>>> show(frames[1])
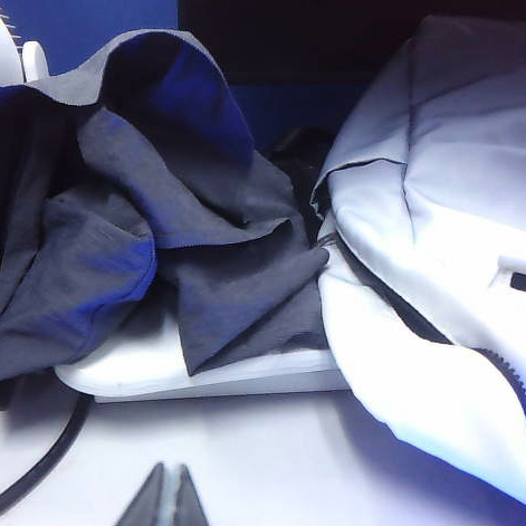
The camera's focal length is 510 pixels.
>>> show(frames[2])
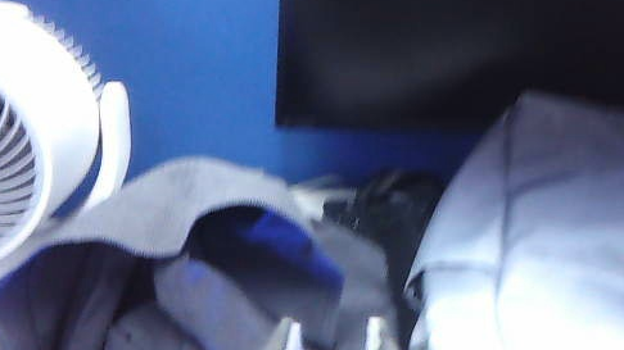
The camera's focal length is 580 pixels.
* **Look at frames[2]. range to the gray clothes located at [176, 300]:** 350 mm.
